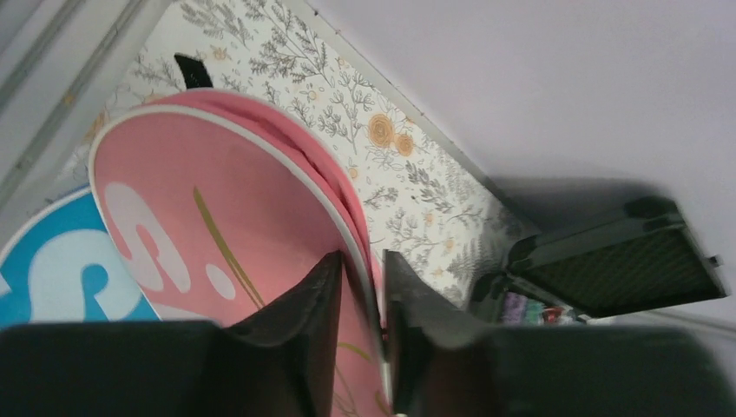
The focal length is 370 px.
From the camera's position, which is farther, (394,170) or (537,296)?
(537,296)

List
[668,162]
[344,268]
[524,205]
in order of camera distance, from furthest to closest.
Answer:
[524,205] → [668,162] → [344,268]

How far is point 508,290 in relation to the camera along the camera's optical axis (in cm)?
53.7

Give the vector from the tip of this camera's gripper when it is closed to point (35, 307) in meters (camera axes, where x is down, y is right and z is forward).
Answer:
(0.043, -0.218, 0.094)

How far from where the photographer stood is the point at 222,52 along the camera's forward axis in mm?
329

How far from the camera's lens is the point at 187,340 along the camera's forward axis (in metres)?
0.032

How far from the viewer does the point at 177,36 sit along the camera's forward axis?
30.7 cm

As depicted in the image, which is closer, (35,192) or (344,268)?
(344,268)

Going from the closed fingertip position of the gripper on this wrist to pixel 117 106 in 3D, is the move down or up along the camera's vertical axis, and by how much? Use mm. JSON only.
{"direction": "up", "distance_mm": 101}

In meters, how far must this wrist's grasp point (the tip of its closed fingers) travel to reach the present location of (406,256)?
0.338

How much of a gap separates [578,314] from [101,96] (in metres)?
0.745

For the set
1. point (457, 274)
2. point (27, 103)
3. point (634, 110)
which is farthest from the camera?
point (457, 274)

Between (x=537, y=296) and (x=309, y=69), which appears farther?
(x=537, y=296)

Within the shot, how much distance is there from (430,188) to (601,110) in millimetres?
214

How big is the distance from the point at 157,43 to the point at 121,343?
1.115 ft

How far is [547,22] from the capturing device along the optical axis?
29.2 cm

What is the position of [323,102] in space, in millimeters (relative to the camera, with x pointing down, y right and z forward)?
(-117, -49, 395)

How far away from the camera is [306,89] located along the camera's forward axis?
0.382m

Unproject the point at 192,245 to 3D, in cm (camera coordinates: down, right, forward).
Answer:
(1.7, -9.5, 19.8)

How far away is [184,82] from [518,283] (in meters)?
0.489

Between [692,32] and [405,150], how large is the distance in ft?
0.925

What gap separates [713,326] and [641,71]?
823mm

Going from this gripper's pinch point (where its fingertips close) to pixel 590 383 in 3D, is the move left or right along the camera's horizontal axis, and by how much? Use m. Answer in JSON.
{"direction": "right", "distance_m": 0.020}

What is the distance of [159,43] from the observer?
29.9 cm

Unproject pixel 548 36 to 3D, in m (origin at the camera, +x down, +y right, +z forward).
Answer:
(-0.145, 0.148, 0.305)

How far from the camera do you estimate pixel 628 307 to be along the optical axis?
26.33 inches

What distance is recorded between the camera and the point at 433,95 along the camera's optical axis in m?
0.439
